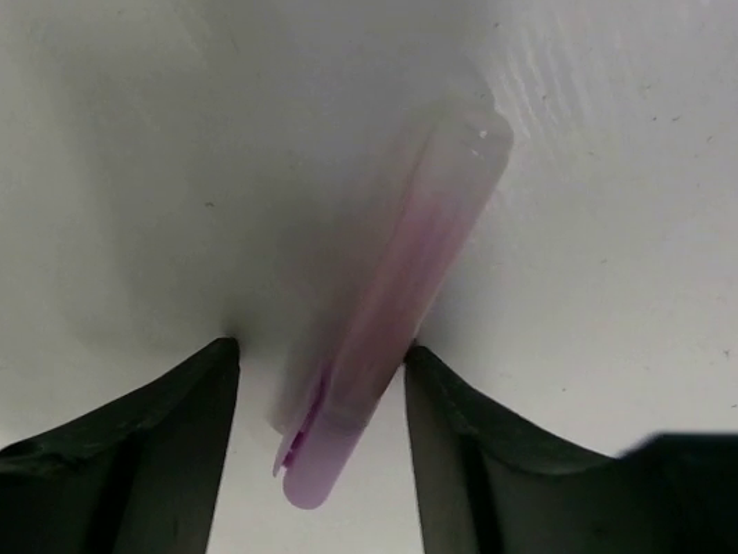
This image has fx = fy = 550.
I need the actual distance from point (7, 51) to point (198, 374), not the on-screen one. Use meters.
0.074 meters

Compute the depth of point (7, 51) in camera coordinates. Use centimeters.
10.4 centimeters

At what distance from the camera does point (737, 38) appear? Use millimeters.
111 millimeters

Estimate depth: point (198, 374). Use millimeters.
112 millimeters

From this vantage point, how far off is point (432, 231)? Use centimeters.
13.0 centimeters

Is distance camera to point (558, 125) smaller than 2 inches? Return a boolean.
false

